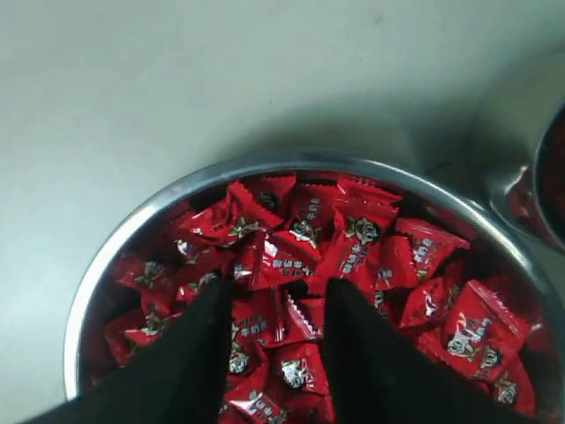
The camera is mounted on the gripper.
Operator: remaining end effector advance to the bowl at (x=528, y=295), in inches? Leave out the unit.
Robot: 2.0
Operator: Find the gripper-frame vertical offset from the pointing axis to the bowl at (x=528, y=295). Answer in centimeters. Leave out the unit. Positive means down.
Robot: 3.0
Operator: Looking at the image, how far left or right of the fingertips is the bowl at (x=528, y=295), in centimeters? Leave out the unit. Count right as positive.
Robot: 10.2
